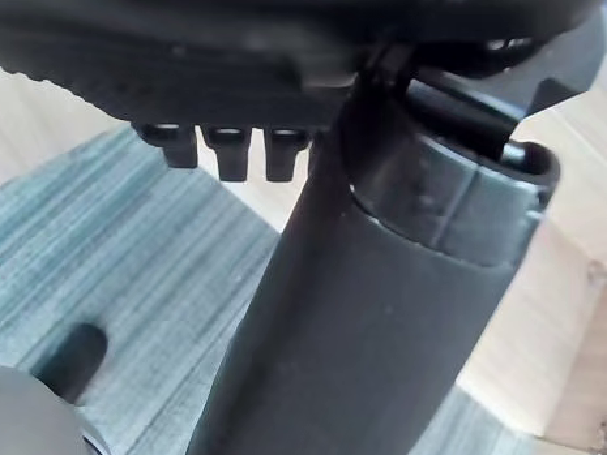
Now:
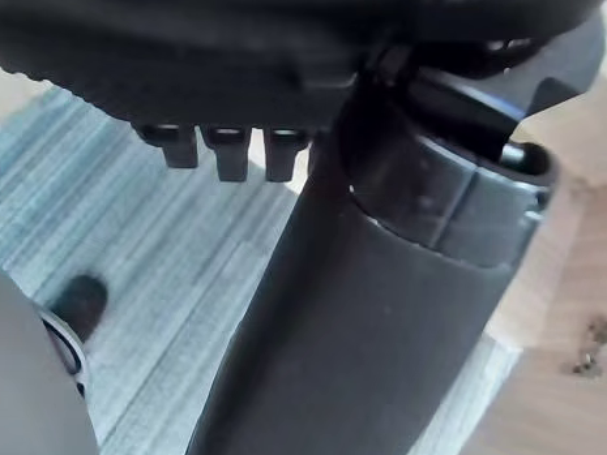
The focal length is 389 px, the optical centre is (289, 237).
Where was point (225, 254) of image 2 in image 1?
[230, 313]
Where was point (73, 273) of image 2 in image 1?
[80, 321]
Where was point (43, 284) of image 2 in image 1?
[49, 331]
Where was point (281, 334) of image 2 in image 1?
on the gripper
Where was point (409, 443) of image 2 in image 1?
on the gripper
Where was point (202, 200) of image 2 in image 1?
[214, 257]
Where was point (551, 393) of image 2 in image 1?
out of view
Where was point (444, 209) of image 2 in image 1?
on the gripper
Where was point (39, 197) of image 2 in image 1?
[57, 244]
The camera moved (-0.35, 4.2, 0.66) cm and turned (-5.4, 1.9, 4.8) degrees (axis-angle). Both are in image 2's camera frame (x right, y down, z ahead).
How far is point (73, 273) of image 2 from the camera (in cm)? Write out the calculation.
Match in image 1: (80, 321)
Lens distortion: small
Corrected for the turn = (80, 321) rotated by (5.4, -1.9, -4.8) degrees = (73, 302)
Parallax in y = 302 − 273 = 29 px
Pixels from centre = 302 − 237 = 65 px
Depth = (focal length × move down − pixels from centre × move ahead) / parallax = (389 × 4.2 − 65 × 0.66) / 29 = (1633.8 − 42.9) / 29 = 1590.9 / 29 = 54.9 cm
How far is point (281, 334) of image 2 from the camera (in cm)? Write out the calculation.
Match in image 1: it moves with the camera, so can't triangulate
Depth ≈ 5.6 cm
